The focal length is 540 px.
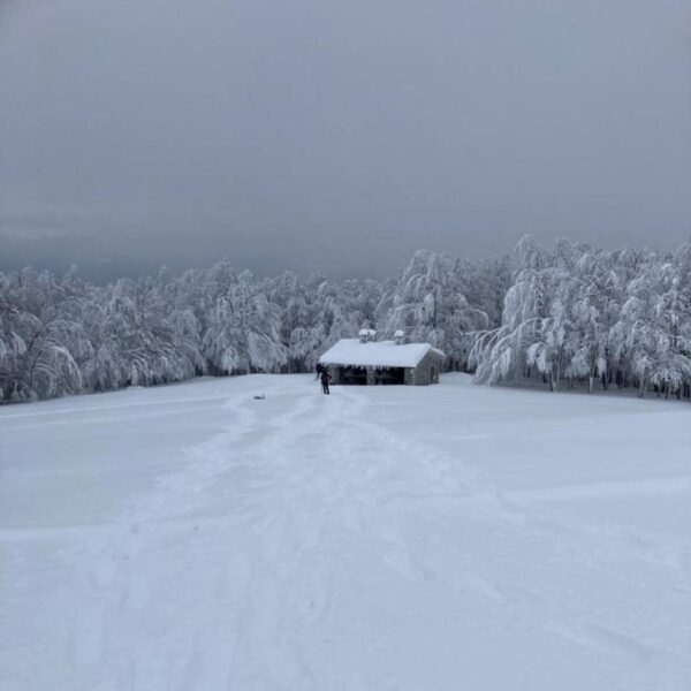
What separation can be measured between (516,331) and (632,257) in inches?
589

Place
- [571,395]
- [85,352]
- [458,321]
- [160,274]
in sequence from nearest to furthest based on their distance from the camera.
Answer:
[571,395] < [85,352] < [458,321] < [160,274]

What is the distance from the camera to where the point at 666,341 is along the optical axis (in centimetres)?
3216

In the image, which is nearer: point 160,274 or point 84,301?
point 84,301

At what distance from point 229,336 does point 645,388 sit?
34.3m

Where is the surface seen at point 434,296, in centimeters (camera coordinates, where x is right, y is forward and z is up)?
(759, 4588, 416)

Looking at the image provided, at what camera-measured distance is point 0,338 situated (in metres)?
29.9

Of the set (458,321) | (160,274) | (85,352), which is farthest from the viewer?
(160,274)

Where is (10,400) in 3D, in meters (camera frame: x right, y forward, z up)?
(-21.00, 33.84, -3.43)

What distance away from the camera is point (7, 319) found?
103 feet

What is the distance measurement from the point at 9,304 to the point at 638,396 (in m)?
39.4

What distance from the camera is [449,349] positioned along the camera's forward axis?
4638 cm

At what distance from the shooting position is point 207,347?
5159cm

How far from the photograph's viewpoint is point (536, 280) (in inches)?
1467

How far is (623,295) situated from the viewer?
36.7m

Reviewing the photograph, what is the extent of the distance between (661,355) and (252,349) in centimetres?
3257

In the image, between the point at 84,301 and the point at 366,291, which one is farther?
the point at 366,291

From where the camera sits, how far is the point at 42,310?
3847cm

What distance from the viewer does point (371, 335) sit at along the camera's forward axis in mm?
43062

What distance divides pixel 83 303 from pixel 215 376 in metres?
14.3

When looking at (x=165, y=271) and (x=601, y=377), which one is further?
(x=165, y=271)

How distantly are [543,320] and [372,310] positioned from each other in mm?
29297

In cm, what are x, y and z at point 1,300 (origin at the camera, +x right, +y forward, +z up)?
(-2025, 3177, 268)
